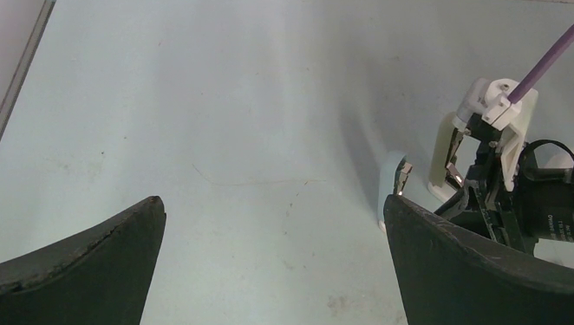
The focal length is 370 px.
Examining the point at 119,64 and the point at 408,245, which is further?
the point at 119,64

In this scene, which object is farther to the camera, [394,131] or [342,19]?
[342,19]

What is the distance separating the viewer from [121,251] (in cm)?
10.7

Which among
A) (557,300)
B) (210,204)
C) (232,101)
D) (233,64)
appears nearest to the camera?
(557,300)

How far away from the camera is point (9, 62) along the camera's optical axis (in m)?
0.516

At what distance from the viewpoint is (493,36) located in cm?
63.8

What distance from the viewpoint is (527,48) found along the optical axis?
63.4cm

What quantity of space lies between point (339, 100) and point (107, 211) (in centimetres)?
33.0

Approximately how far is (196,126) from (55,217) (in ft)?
0.618

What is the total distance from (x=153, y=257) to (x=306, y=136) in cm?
36.9

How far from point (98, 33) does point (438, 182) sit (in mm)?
512

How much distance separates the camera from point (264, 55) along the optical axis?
55.2 centimetres

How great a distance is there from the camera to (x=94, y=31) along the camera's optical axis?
0.535m

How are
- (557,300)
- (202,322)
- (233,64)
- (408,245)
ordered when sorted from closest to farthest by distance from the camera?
(557,300), (408,245), (202,322), (233,64)

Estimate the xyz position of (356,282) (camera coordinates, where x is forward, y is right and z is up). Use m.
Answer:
(0.407, 0.076, -0.131)

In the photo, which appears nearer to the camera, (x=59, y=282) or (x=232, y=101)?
(x=59, y=282)

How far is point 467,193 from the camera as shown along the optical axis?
30.5cm

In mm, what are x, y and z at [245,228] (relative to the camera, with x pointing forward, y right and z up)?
(421, -47, -74)

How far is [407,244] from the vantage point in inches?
4.84

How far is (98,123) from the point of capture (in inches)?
18.16

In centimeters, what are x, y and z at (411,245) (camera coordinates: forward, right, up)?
(12.1, 4.0, -2.7)

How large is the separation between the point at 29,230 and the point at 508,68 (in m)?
0.707

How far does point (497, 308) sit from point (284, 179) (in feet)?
1.262
